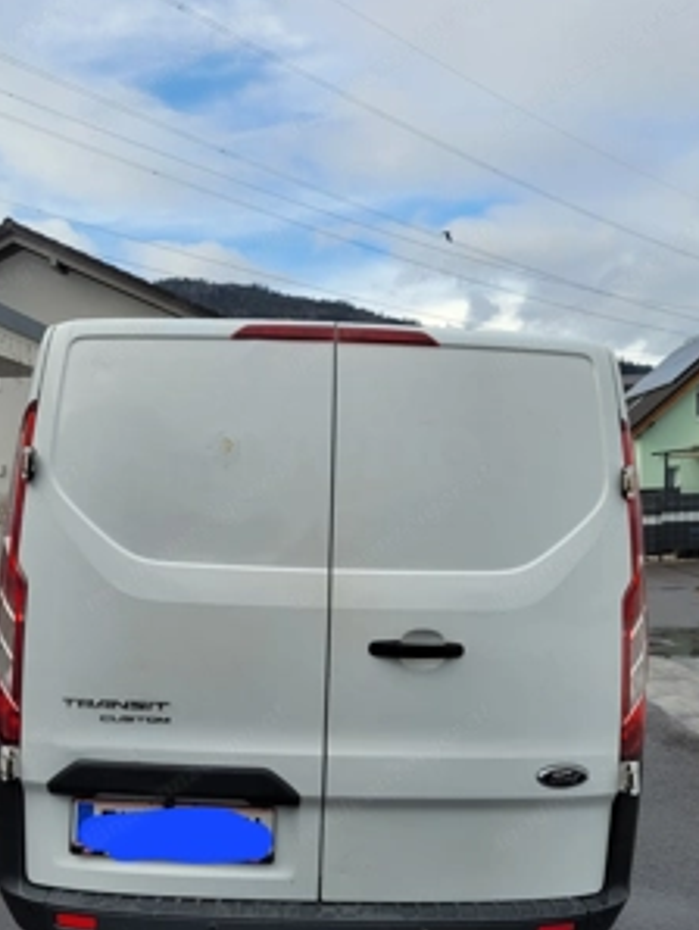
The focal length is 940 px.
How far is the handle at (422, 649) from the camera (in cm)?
242.8
